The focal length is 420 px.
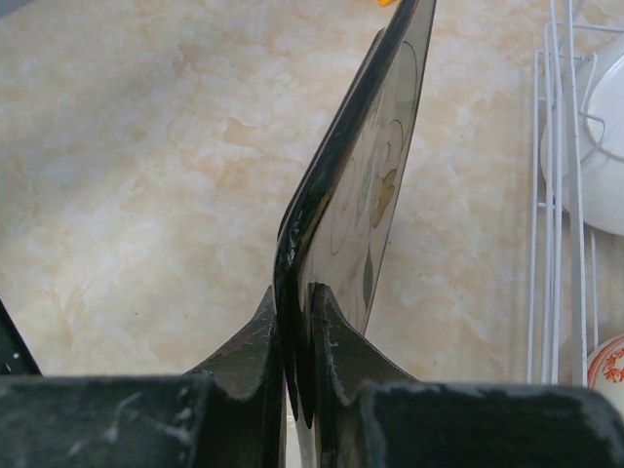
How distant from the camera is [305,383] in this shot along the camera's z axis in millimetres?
109

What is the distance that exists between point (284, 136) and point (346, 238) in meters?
0.259

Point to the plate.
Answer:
(360,185)

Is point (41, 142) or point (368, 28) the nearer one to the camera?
point (41, 142)

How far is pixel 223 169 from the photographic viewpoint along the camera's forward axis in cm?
38.2

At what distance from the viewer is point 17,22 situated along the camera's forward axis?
48.1cm

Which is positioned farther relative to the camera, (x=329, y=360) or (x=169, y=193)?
(x=169, y=193)

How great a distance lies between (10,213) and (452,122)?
410 millimetres

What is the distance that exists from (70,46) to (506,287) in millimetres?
501

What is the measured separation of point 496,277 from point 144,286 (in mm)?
279

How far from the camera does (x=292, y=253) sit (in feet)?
0.337

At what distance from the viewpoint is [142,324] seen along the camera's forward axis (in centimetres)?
32.4

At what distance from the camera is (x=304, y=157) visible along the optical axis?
1.261ft

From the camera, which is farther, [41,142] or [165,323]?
[41,142]

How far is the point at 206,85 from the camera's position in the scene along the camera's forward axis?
0.427 meters

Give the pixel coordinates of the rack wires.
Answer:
[556,195]

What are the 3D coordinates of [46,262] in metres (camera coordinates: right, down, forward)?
(-0.222, 0.024, 0.350)

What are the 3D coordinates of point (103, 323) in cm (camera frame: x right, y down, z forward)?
(-16.1, 6.9, 32.6)

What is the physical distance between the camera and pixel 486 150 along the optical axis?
37.8 centimetres
